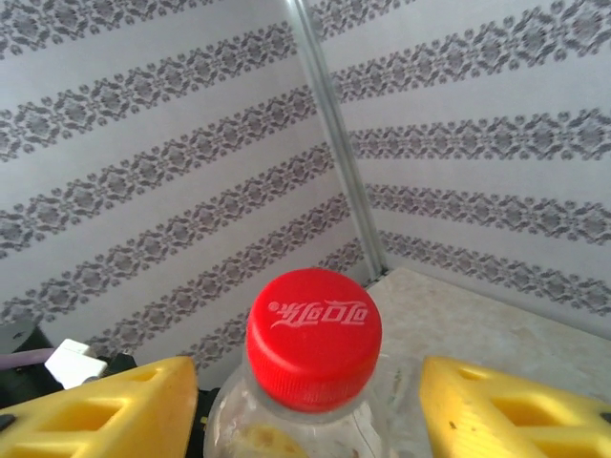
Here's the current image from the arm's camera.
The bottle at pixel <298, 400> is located 1.5 cm from the end effector's fingertips.
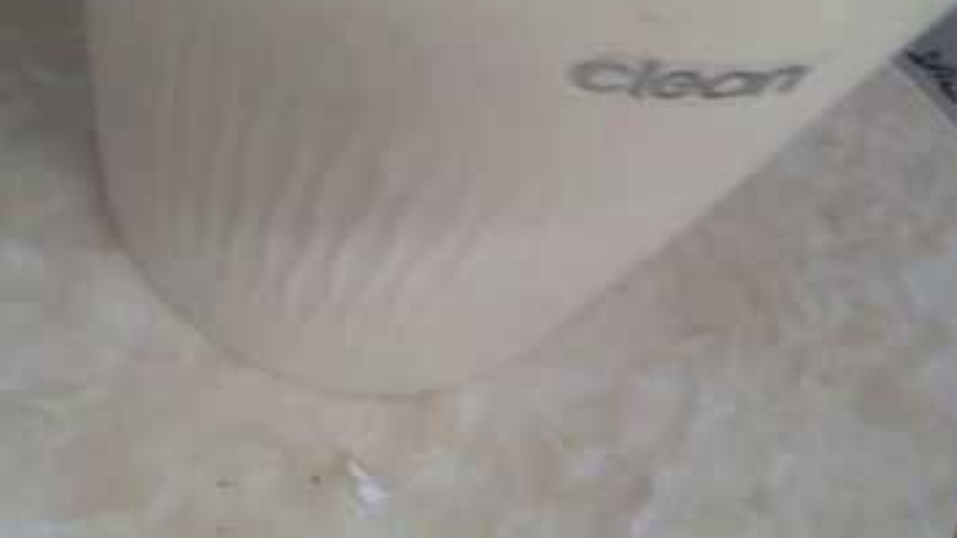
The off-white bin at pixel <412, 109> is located 12.8 cm from the end effector's fingertips.
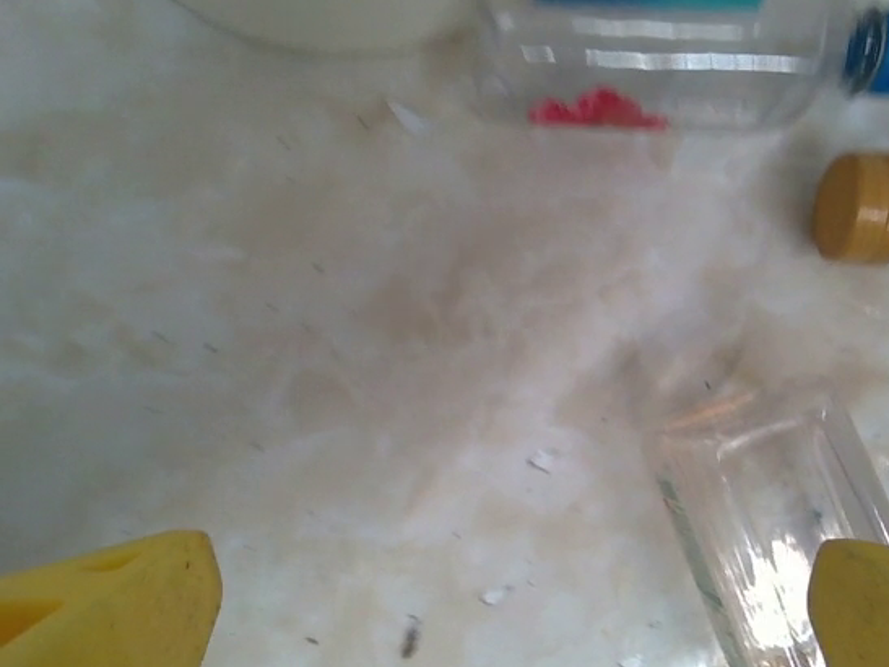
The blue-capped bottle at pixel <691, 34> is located 19.3 cm from the end effector's fingertips.
